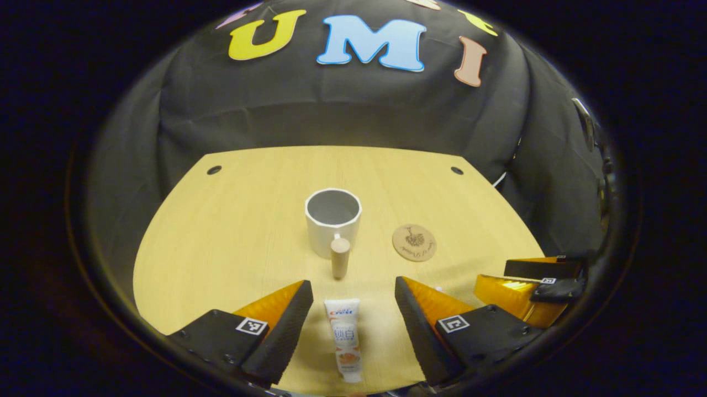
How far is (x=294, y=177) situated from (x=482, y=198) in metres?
0.56

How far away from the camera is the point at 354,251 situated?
0.27 metres

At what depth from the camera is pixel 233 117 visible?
449 millimetres

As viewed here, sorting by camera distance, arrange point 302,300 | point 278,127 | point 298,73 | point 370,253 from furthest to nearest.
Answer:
point 278,127, point 298,73, point 370,253, point 302,300

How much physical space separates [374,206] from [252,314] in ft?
1.04

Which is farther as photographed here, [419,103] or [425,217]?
[419,103]

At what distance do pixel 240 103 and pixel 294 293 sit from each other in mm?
649

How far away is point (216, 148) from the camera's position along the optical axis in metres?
0.51

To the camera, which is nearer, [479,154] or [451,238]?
[451,238]

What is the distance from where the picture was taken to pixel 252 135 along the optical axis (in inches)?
20.16

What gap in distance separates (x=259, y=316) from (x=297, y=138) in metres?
0.59

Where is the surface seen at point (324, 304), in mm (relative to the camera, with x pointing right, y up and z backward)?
(-38, -154, -200)

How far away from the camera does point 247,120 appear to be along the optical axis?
0.47 meters

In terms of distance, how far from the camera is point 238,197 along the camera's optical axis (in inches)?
13.25

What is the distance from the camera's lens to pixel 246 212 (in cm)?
30.8

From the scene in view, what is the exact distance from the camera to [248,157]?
48.5cm

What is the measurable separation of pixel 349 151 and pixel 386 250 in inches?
15.94

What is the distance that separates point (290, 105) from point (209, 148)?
1.299 feet

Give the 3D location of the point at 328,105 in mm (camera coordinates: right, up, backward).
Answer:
(-77, 354, -482)

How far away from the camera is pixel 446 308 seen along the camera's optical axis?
0.08m

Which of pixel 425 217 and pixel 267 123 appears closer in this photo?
pixel 425 217

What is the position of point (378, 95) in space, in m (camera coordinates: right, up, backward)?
(0.083, 0.397, -0.472)

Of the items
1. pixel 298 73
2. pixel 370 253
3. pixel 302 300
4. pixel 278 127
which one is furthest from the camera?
pixel 278 127
